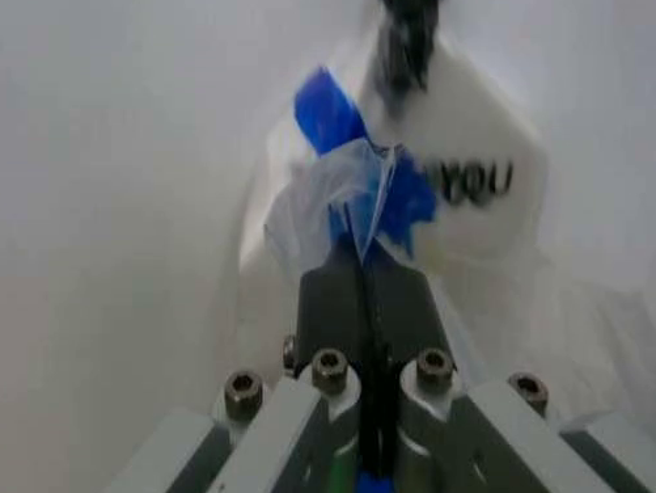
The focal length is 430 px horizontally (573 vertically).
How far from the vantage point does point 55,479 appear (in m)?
0.485

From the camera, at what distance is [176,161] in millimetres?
428

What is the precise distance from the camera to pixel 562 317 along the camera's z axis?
571 millimetres

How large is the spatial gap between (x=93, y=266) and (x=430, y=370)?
43.9cm

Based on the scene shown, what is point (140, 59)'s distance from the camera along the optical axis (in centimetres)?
40.1

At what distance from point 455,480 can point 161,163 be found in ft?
1.334

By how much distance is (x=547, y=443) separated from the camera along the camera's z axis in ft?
0.213

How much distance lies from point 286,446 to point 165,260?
41.6 centimetres

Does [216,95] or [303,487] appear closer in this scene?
[303,487]

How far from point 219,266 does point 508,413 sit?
1.374 feet

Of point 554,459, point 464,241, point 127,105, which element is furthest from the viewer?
point 464,241

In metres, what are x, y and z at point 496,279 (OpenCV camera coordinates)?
(0.203, 0.031, 0.517)

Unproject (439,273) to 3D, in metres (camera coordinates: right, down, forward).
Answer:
(0.130, 0.024, 0.501)

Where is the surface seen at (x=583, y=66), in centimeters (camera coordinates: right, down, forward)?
(29.0, -15.3, 49.2)

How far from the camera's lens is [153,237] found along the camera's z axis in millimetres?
442

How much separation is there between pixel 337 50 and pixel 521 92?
0.703 ft

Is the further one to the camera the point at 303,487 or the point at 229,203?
the point at 229,203

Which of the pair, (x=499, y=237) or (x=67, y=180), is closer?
(x=67, y=180)

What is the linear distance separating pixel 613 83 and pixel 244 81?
0.423 m

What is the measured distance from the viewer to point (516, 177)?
476mm

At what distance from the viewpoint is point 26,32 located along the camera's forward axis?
1.241ft

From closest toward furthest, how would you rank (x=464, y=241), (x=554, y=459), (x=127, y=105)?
1. (x=554, y=459)
2. (x=127, y=105)
3. (x=464, y=241)

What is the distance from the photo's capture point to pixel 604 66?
1.631 feet
